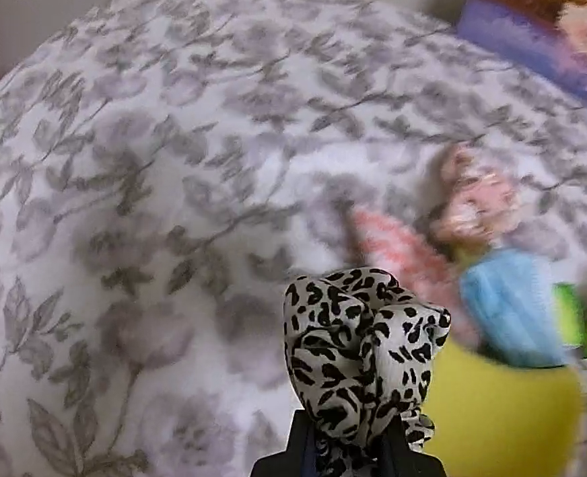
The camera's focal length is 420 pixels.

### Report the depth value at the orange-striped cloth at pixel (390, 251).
0.250 m

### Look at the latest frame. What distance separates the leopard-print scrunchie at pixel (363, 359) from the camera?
0.114 m

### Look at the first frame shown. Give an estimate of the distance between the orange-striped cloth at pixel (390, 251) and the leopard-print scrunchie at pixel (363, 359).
0.144 m

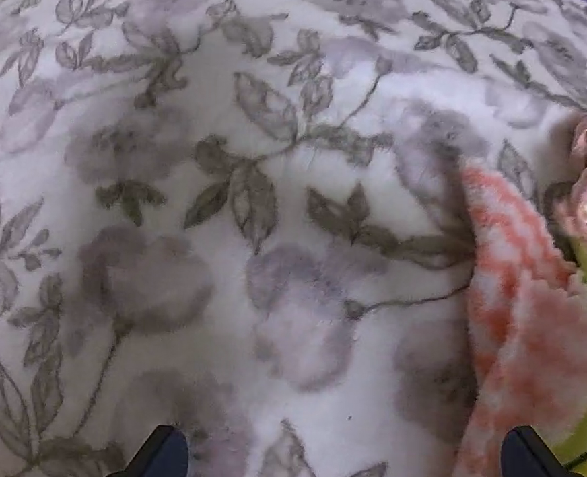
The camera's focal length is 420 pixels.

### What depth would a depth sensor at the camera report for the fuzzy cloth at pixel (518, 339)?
0.142 m

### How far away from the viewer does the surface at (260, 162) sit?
0.200 m

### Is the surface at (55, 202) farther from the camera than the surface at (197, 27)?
No

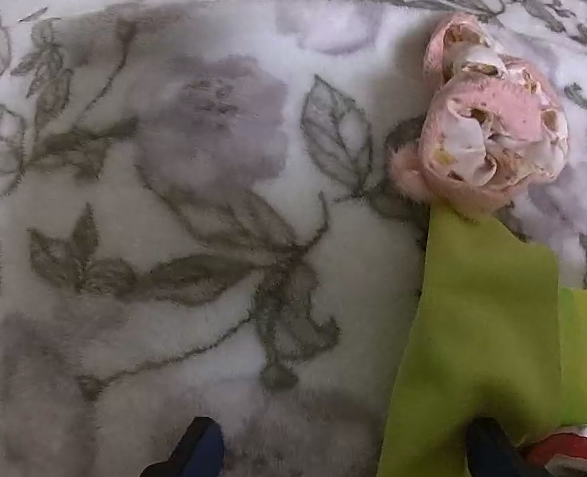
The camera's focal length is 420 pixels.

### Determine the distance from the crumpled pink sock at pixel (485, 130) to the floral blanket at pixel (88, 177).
0.138 m

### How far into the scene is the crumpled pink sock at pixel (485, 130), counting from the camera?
0.125 m

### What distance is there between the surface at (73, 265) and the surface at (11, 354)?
0.039 m

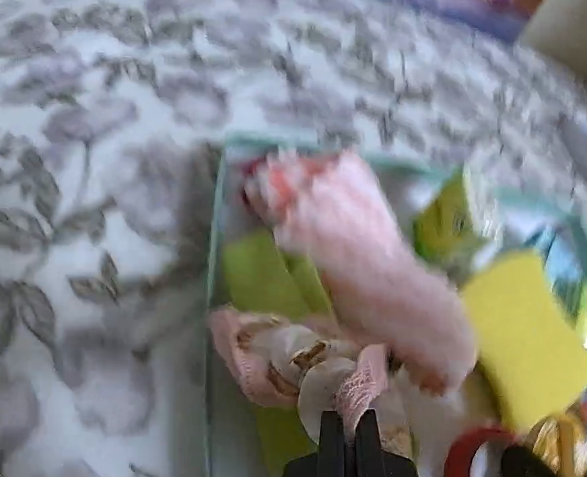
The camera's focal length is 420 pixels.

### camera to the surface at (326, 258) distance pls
0.185 m

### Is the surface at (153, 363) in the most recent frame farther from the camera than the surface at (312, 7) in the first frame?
No

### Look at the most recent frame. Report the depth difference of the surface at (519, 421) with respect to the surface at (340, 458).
0.102 m

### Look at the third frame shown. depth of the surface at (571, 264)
0.141 m

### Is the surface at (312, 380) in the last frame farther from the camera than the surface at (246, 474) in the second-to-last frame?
Yes

